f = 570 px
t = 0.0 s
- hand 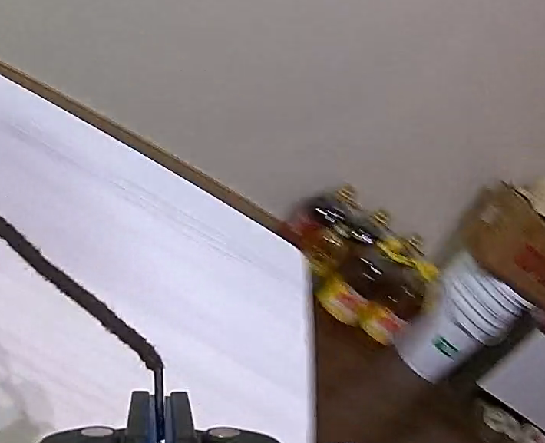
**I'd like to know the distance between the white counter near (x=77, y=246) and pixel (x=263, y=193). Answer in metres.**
approx. 1.72m

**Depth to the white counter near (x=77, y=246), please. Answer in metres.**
approx. 0.31m

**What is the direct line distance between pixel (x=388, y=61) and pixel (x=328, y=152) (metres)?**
approx. 0.38m

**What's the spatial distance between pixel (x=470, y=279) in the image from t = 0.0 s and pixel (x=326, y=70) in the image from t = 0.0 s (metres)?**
approx. 0.85m

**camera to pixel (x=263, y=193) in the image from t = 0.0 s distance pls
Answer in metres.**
approx. 2.02m

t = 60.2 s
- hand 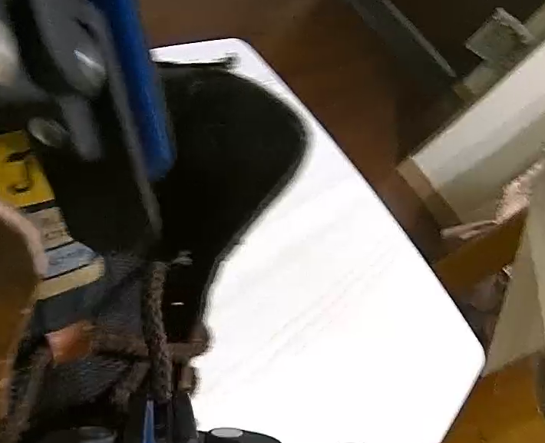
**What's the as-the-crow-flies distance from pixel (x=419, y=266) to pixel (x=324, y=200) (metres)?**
approx. 0.13m

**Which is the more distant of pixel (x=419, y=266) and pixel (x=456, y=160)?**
pixel (x=456, y=160)

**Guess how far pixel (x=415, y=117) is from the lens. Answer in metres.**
approx. 2.66m

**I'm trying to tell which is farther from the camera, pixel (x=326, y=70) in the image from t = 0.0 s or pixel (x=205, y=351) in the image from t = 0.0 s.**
pixel (x=326, y=70) in the image from t = 0.0 s

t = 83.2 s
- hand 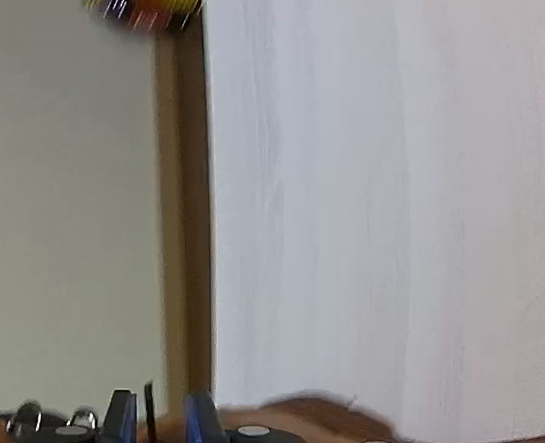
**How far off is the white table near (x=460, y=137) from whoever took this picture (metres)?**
approx. 0.22m

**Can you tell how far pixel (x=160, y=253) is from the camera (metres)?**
approx. 1.98m

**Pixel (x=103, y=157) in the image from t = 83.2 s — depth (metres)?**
approx. 1.87m

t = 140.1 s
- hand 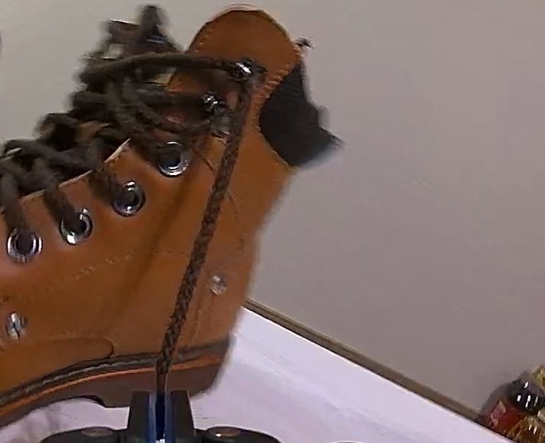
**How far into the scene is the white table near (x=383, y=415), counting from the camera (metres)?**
approx. 0.37m

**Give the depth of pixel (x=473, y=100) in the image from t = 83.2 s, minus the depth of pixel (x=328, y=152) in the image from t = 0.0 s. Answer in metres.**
-1.73m

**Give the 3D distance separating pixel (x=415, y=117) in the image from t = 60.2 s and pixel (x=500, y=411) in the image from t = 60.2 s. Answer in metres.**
approx. 2.19m

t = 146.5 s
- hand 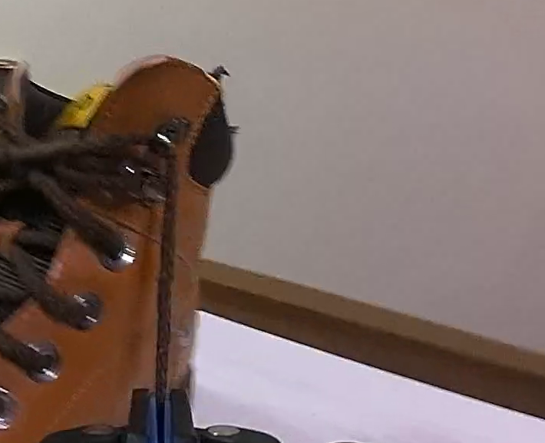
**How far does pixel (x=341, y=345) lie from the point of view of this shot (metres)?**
approx. 1.80m

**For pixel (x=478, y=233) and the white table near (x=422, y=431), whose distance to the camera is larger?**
pixel (x=478, y=233)

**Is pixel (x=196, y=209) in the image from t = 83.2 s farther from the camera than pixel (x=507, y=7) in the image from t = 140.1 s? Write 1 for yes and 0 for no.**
1

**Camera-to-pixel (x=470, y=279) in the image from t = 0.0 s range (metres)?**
approx. 1.91m

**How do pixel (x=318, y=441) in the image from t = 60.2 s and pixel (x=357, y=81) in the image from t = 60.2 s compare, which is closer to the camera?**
pixel (x=318, y=441) in the image from t = 60.2 s

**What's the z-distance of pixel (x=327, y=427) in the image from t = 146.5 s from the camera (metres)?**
approx. 0.32m

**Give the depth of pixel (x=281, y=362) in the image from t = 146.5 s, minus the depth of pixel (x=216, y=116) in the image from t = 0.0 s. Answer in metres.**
-1.50m

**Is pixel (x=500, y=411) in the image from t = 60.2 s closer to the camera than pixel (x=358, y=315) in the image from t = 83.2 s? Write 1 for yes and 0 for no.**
0

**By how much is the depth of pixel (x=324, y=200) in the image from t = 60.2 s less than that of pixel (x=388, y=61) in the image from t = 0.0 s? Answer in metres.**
1.28m

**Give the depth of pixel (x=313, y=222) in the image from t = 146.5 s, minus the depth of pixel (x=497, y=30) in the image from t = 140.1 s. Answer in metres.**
0.27m

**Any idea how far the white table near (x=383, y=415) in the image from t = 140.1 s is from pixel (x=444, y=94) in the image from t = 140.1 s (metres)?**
approx. 1.54m

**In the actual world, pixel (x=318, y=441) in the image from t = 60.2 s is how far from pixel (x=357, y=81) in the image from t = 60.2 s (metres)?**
approx. 2.26m

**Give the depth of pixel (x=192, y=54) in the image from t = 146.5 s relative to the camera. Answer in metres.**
approx. 1.87m

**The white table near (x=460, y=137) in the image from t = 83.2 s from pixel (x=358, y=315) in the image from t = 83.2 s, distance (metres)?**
approx. 0.10m

